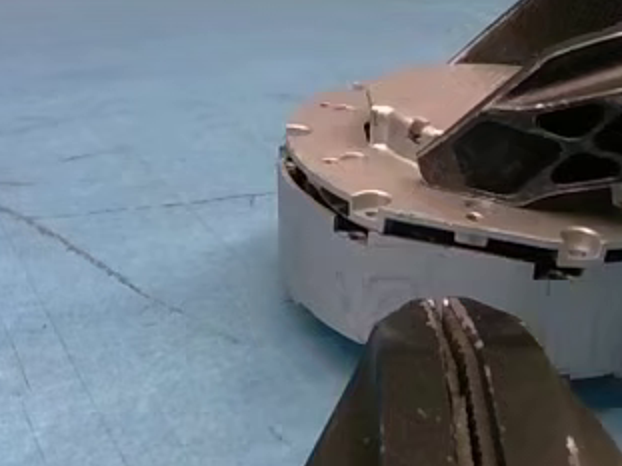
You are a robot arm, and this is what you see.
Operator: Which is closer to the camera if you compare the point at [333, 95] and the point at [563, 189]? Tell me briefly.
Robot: The point at [563, 189] is closest.
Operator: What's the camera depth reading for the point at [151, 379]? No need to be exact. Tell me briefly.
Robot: Approximately 151mm.
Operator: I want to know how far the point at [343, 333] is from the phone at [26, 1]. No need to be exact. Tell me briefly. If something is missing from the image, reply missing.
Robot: missing
